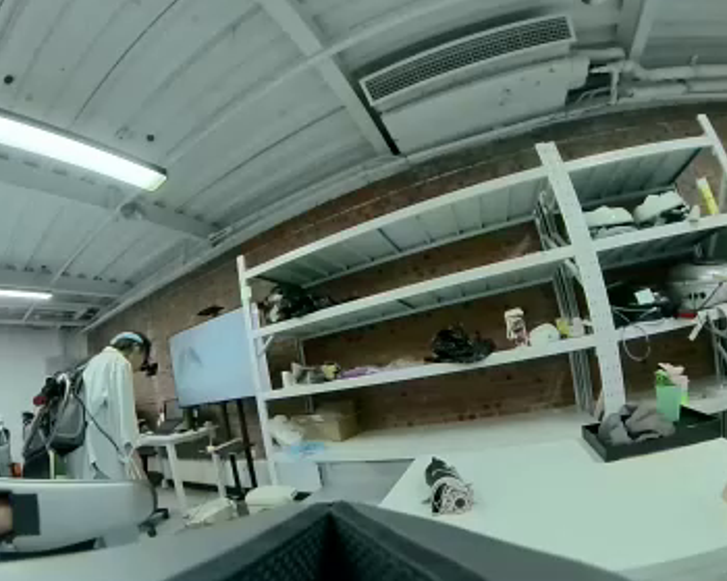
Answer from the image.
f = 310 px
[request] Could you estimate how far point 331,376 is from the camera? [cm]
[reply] approx. 173.2 cm
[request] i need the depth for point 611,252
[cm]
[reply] approx. 140.8 cm
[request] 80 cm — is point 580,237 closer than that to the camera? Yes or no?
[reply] no
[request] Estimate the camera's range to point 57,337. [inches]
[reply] approx. 148.1 in
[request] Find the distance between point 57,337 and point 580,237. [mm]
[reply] approx. 6504 mm
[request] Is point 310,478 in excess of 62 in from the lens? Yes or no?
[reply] yes
